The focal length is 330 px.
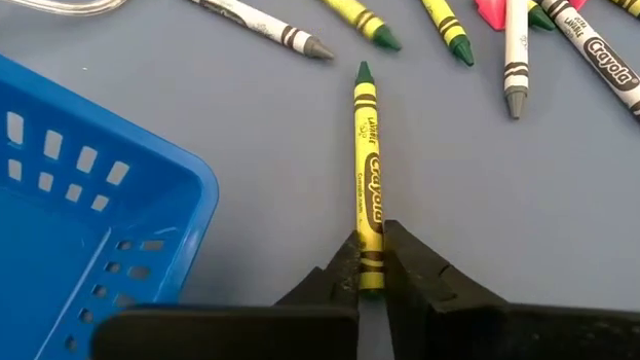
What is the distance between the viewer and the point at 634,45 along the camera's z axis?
0.14 m

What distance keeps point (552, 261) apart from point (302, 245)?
0.08m

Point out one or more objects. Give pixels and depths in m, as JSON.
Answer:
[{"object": "blue slotted basket", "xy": [87, 221], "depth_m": 0.111}, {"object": "yellow paper-wrapped crayon", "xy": [367, 190], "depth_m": 0.109}]

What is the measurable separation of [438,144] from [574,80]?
0.227ft

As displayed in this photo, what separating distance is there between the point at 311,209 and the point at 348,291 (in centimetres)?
5.2

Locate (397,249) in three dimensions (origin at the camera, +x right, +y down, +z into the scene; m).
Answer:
(0.020, 0.018, 0.084)

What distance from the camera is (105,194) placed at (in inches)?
4.05

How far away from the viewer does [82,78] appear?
0.14 m

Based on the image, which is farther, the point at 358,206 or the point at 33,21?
the point at 33,21

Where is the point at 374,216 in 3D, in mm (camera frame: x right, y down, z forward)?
(17, 12, 105)

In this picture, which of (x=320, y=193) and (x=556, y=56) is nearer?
(x=320, y=193)

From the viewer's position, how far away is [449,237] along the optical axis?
0.11m

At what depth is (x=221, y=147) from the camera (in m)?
0.12

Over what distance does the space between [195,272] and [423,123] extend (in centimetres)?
9.7

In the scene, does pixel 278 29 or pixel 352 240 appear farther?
pixel 278 29

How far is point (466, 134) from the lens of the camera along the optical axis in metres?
0.12

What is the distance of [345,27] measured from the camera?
150mm

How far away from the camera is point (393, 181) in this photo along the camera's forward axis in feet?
0.39
